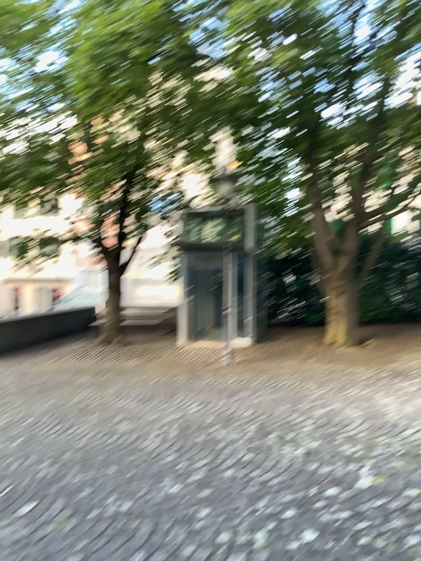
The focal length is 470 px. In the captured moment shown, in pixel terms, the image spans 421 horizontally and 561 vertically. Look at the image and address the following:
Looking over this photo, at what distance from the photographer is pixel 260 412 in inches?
182

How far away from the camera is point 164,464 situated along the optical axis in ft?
12.0

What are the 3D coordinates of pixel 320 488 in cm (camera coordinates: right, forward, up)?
(73, 308, -142)

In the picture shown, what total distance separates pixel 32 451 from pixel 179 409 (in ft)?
4.81

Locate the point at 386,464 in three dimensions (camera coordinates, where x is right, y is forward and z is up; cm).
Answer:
(126, 332, -136)

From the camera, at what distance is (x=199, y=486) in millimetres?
3221

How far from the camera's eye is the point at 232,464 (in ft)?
11.7

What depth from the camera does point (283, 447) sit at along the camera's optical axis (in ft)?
12.5

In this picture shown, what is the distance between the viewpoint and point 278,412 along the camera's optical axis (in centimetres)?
458

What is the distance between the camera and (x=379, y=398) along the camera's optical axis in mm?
4652

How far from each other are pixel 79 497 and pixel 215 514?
3.30 feet

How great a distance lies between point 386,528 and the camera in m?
2.49

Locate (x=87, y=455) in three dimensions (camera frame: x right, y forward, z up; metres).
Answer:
(-1.02, 3.91, -1.53)

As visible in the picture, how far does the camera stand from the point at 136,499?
3076 millimetres
